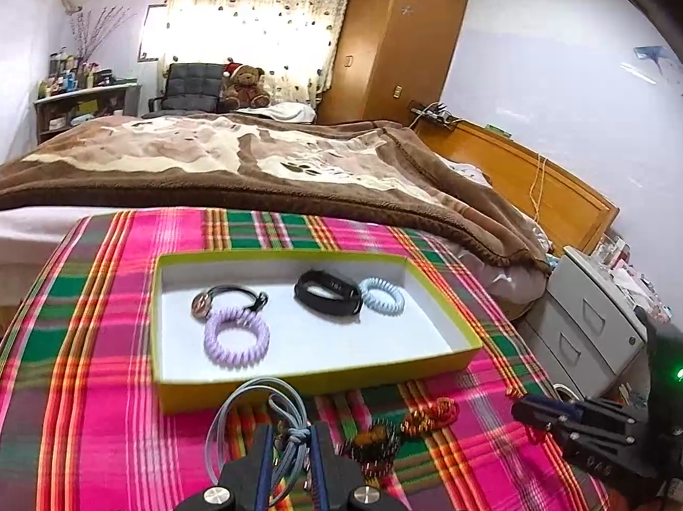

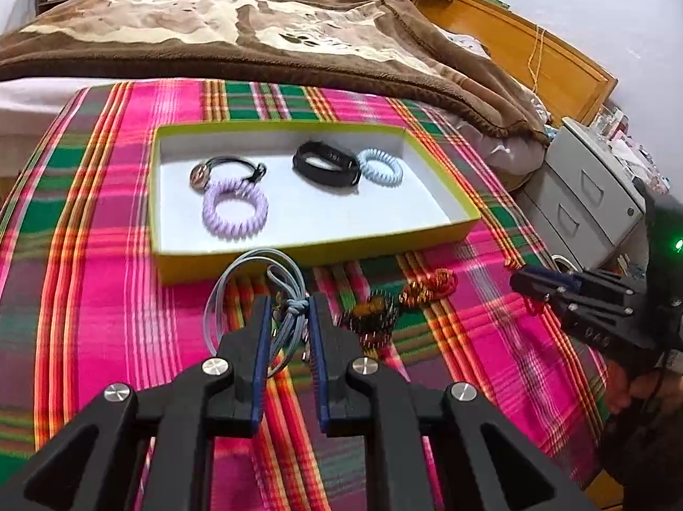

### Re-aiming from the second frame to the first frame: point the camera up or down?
up

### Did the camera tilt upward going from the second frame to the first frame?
yes

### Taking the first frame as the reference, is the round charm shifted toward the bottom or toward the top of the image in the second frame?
toward the top

